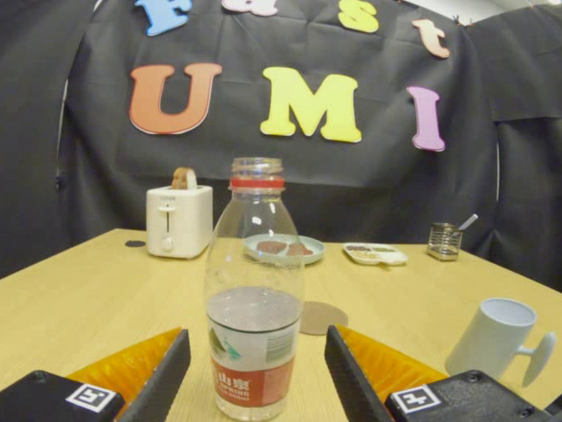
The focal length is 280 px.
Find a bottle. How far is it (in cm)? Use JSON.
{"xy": [252, 274], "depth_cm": 15.0}
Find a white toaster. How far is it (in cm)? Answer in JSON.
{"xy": [179, 206], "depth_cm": 56.0}
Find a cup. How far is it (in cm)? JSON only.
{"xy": [445, 236], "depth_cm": 66.0}
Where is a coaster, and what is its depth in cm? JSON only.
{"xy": [320, 314], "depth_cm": 37.1}
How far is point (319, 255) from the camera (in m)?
0.616
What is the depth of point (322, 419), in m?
0.176
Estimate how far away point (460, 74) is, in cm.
87.0
